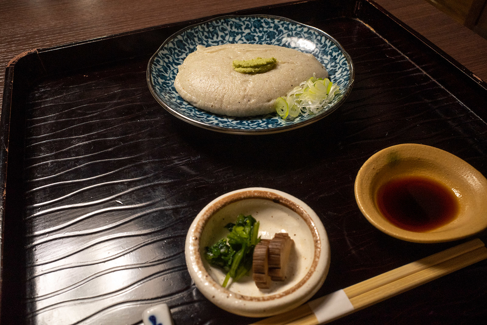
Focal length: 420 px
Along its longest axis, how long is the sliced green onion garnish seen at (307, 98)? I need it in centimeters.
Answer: 5.4cm
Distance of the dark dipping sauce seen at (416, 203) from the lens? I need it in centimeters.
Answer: 29.2cm
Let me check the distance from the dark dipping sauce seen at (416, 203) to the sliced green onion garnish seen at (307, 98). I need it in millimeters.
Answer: 118mm
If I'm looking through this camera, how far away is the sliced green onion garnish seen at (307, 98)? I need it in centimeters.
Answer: 34.5cm
